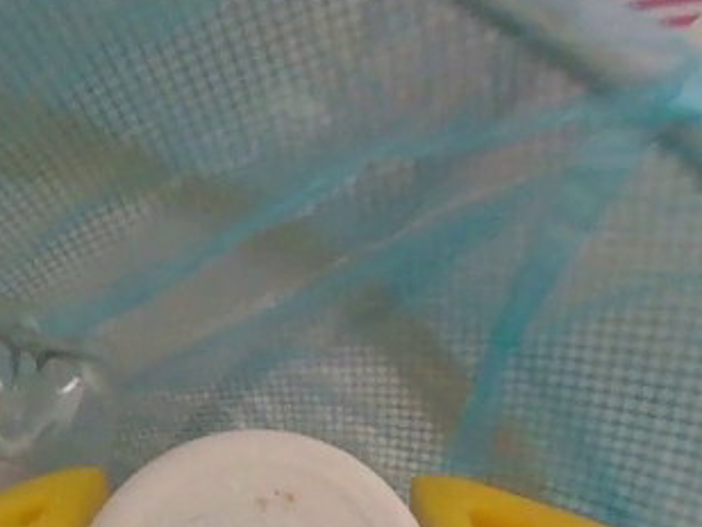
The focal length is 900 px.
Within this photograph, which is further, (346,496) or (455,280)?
(455,280)

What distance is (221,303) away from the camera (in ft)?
0.70

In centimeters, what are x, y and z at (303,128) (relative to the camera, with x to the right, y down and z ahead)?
(-1.0, -2.9, 18.9)

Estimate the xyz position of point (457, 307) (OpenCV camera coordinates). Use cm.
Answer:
(2.4, 1.0, 20.8)

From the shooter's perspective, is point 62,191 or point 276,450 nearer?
point 276,450

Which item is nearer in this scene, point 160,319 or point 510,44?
point 510,44

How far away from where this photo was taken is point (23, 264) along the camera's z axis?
0.19 m

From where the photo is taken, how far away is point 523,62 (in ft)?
0.56

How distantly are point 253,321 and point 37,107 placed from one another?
0.08 m

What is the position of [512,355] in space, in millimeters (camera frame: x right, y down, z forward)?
(35, 20, 206)

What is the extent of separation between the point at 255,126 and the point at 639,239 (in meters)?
0.08

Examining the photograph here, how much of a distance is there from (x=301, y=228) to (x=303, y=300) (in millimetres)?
21

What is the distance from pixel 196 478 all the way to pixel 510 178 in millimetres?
123

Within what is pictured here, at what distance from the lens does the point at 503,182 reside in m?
0.19

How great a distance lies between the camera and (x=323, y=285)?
0.706ft

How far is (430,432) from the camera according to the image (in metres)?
0.23

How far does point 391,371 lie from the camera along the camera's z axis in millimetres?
225

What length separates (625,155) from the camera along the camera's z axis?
0.570ft

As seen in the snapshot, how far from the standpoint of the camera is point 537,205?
0.19 m

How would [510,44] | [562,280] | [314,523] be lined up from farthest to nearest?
[562,280]
[510,44]
[314,523]

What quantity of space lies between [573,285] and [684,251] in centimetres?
2.4

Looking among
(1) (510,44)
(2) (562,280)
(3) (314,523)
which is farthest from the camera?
(2) (562,280)
